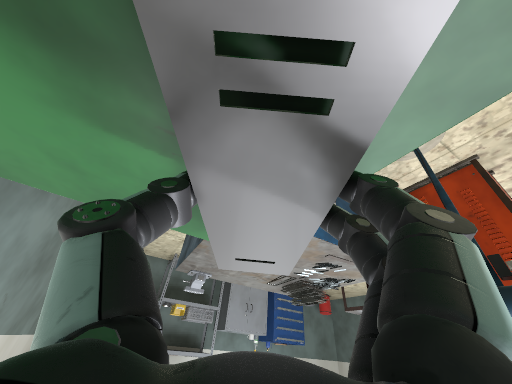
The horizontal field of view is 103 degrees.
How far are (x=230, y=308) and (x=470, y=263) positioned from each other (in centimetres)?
368.0

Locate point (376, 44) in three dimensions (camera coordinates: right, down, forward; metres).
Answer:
(0.037, -0.045, 0.062)

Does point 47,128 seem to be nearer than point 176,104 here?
No

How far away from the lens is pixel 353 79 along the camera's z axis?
71 mm

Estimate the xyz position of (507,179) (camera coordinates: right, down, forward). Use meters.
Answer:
(1.781, -0.089, 1.444)

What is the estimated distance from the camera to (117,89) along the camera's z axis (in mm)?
133

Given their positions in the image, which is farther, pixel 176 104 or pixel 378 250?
pixel 378 250

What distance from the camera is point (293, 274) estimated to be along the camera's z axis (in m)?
1.416

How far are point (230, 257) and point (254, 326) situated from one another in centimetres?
370.9

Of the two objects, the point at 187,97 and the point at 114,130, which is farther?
the point at 114,130

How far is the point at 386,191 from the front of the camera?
10.5 centimetres

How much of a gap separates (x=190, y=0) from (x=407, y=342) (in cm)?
9.8

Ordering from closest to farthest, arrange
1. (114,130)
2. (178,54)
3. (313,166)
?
(178,54) < (313,166) < (114,130)

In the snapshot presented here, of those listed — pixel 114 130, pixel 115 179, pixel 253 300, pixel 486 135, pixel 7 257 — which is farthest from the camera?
pixel 253 300

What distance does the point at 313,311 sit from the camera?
4562 millimetres

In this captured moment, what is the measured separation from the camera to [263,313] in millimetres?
3466

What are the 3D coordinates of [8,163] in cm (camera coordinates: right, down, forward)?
(-24.8, -2.9, 20.4)

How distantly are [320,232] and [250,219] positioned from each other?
0.906 metres

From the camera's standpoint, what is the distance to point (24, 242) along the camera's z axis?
1129 mm

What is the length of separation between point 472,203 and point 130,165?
5.763 feet

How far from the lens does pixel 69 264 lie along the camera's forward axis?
2.50 inches

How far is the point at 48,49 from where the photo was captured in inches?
4.63

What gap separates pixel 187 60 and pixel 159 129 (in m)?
0.100
